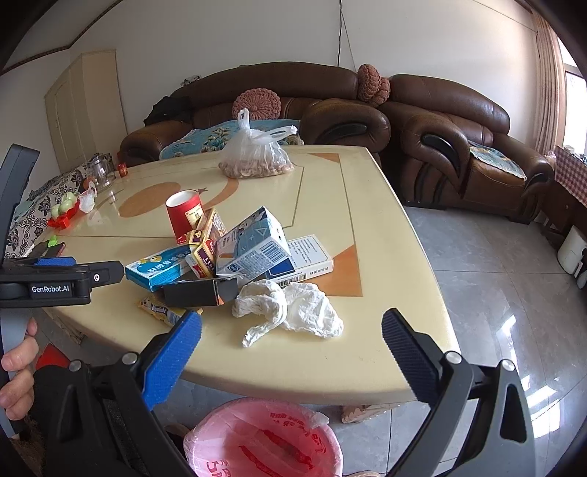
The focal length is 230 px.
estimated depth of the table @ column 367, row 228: 367 mm
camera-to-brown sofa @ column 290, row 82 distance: 1389 mm
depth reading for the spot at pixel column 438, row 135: 943 mm
